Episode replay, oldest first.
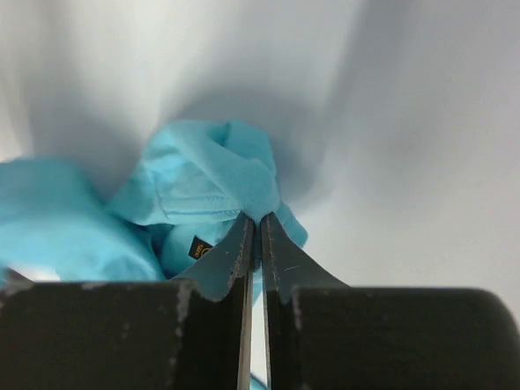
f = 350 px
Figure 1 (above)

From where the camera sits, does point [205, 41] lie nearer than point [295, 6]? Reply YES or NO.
NO.

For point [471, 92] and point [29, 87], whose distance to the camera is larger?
point [29, 87]

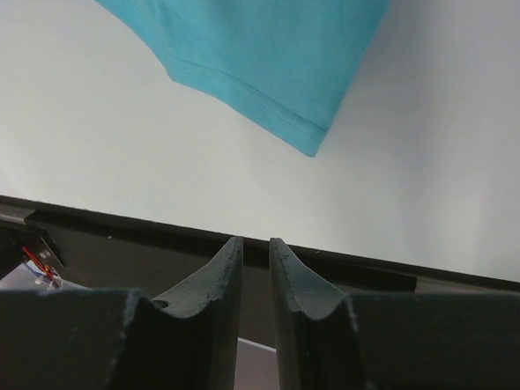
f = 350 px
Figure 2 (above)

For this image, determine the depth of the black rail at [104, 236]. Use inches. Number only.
14.7

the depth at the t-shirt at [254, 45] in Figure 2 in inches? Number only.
7.1

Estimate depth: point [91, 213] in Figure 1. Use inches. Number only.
8.9

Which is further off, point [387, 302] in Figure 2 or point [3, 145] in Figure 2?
point [3, 145] in Figure 2

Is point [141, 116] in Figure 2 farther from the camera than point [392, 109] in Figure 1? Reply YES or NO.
YES.

